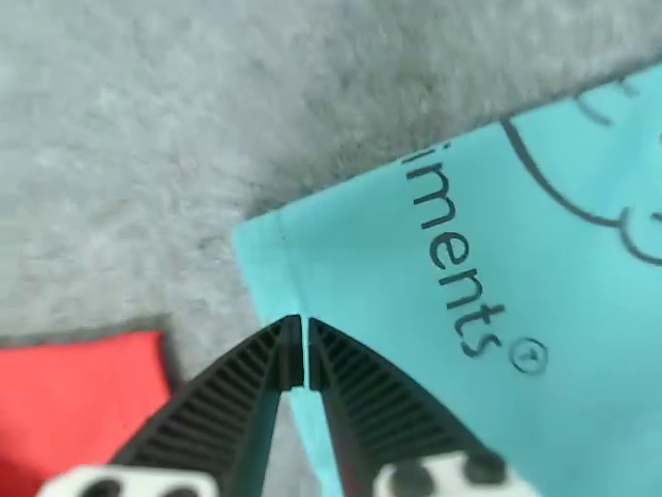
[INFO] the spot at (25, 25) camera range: 18.2 centimeters
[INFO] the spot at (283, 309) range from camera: 17.2 centimeters
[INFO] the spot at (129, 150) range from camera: 17.8 centimeters
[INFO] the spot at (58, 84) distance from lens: 18.1 centimeters
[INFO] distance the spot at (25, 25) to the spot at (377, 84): 14.0 centimeters
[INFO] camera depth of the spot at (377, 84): 16.8 centimeters
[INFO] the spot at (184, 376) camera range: 17.8 centimeters
